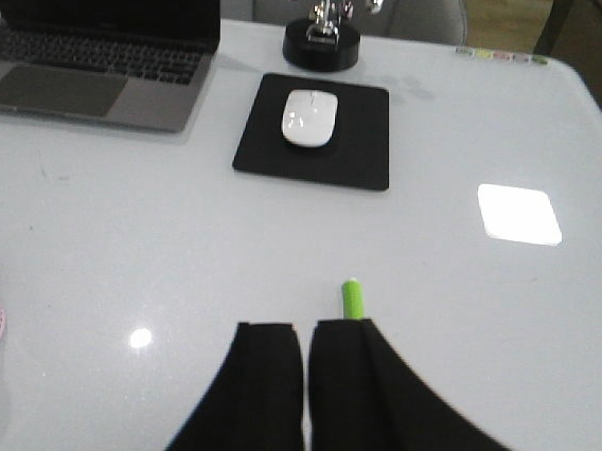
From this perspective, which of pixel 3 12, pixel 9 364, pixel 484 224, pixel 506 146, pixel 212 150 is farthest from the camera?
pixel 3 12

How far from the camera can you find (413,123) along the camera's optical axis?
2.052 feet

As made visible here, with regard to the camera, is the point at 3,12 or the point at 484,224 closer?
the point at 484,224

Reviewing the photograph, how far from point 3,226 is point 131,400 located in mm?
209

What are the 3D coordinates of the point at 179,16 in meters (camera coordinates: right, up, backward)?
(-0.160, 0.275, -0.685)

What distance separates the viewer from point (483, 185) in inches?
21.85

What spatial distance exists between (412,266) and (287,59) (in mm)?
375

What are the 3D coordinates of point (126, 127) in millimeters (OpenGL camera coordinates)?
(-189, 106, -564)

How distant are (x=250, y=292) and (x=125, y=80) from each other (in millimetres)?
336

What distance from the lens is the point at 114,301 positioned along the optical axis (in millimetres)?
412

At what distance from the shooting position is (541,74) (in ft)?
2.430

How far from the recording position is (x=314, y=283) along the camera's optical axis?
44.3 centimetres

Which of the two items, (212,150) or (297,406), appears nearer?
(297,406)

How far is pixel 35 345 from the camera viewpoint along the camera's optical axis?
380 millimetres

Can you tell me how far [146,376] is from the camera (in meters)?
0.372

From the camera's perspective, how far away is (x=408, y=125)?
0.621 m

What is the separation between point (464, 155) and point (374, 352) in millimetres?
530

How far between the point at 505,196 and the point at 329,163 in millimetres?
186

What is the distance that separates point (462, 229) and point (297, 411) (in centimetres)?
44.6

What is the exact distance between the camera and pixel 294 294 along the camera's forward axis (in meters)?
0.432

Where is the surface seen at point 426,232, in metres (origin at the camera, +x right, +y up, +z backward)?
(0.119, -0.007, -0.499)

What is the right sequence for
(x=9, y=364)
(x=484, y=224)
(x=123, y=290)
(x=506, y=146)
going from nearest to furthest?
(x=9, y=364), (x=123, y=290), (x=484, y=224), (x=506, y=146)

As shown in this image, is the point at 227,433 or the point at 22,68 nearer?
the point at 227,433
